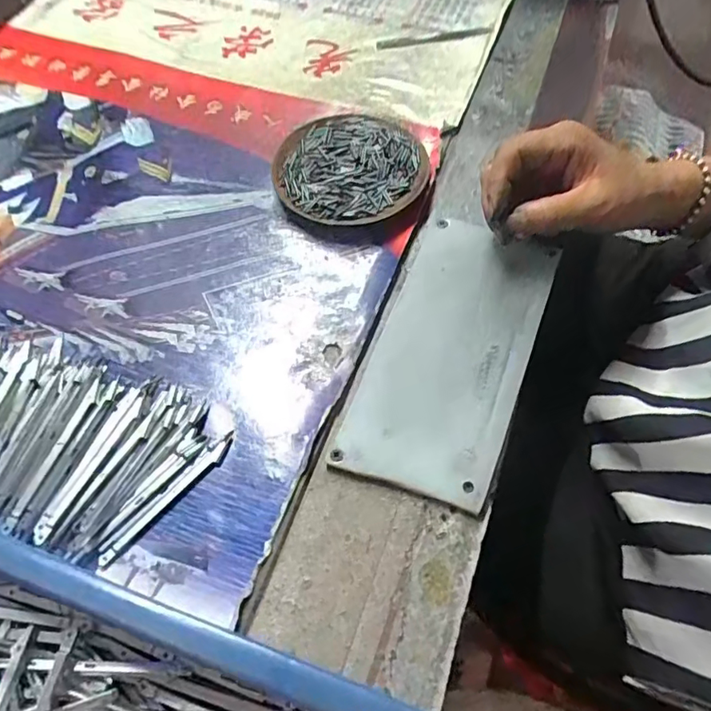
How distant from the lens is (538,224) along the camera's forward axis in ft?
1.137

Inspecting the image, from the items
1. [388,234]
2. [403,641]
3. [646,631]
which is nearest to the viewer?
[403,641]

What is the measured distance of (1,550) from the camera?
0.236m

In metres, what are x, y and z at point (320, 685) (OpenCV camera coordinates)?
(-0.013, 0.127, 0.211)

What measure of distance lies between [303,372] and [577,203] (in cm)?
20.3

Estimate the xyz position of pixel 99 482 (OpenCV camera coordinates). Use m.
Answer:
(-0.144, 0.071, 0.307)

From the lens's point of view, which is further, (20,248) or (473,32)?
(473,32)

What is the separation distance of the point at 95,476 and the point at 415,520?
7.18 inches

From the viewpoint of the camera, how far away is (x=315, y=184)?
416 millimetres

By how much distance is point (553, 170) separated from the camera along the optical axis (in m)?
0.351

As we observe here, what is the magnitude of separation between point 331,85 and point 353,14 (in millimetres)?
124

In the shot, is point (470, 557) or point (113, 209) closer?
point (470, 557)

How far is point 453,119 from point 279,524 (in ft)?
1.165

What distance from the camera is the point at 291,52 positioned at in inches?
21.03

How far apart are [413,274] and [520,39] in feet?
1.005

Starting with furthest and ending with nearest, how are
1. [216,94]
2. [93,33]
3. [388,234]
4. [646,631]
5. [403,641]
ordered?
[93,33]
[216,94]
[388,234]
[646,631]
[403,641]

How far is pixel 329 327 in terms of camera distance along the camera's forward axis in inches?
14.44

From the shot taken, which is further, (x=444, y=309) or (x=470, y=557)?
(x=444, y=309)

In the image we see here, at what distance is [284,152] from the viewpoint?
432mm

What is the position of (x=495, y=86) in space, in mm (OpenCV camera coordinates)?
(125, -239, 486)

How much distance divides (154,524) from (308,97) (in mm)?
378

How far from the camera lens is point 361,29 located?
1.800 ft

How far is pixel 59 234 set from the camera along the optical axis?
41.0 centimetres
